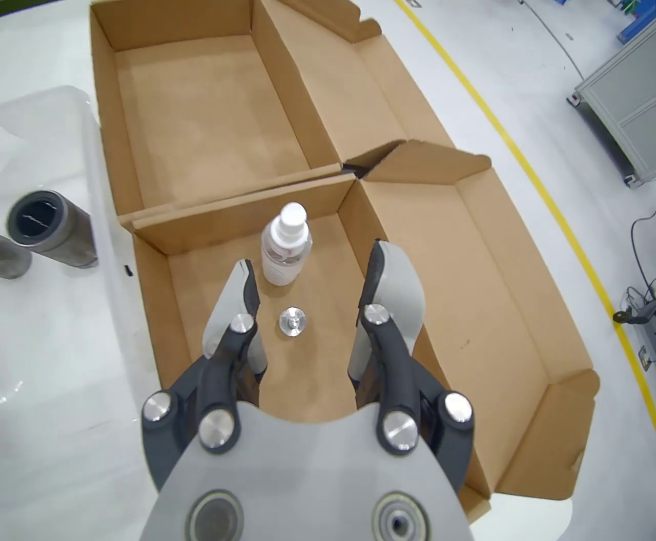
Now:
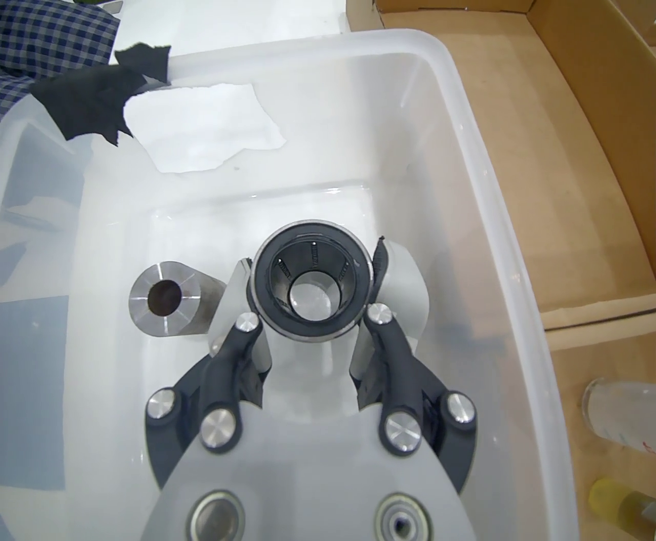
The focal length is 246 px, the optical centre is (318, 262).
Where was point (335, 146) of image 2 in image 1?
[72, 146]
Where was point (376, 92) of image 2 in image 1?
[68, 115]
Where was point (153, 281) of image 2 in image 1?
out of view
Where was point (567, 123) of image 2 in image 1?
[264, 109]
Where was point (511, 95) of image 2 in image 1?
[226, 96]
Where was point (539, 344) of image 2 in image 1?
[98, 207]
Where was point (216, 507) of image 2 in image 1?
on the gripper
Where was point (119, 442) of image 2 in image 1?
out of view
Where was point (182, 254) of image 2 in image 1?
out of view
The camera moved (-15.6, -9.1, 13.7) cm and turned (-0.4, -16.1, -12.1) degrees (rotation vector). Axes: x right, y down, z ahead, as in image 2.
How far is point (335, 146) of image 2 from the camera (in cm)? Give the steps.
Match in image 1: (72, 146)
Lens distortion: too large to triangulate
Depth ≈ 15.0 cm
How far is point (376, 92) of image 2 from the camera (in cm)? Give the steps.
Match in image 1: (68, 115)
Lens distortion: too large to triangulate
Depth ≈ 11.4 cm
